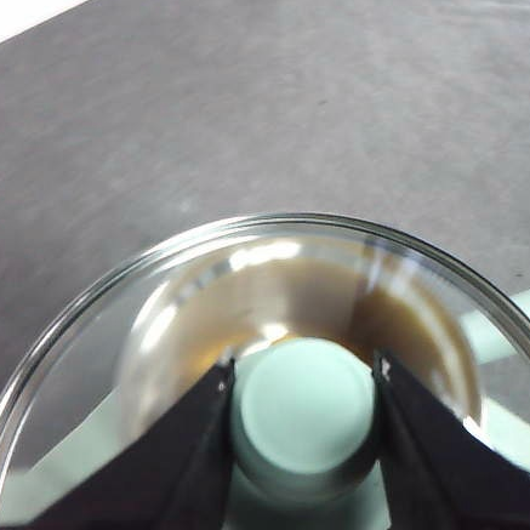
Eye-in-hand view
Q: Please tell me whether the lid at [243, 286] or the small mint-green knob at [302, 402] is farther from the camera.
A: the lid
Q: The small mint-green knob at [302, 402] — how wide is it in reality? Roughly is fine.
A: roughly 27 mm
